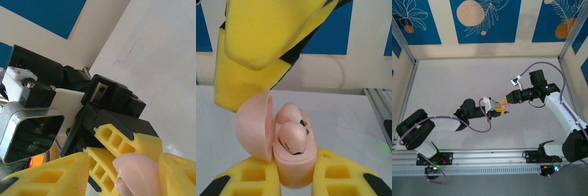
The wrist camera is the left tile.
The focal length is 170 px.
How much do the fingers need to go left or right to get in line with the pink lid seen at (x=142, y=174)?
Right: 0.01 meters.
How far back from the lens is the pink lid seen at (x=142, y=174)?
0.09 meters.
